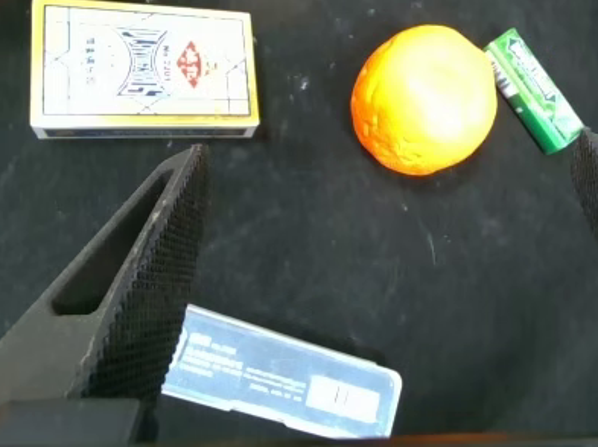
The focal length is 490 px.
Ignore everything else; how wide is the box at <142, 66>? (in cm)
6.3 cm

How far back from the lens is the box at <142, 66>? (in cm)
22.3 cm

